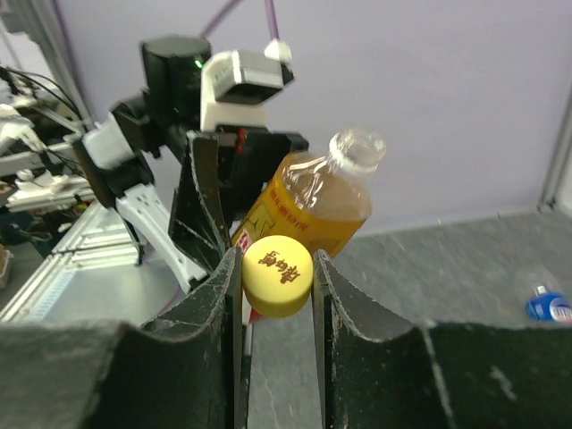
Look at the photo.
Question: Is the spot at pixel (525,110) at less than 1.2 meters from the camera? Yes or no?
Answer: yes

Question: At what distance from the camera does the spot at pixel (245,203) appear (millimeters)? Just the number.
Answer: 326

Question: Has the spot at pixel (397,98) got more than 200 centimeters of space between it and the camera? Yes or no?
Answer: no

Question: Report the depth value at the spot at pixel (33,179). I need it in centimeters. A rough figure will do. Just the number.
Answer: 125

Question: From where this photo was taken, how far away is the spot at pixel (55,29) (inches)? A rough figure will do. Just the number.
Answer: 25

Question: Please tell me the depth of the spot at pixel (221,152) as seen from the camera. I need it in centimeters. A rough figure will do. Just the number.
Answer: 29

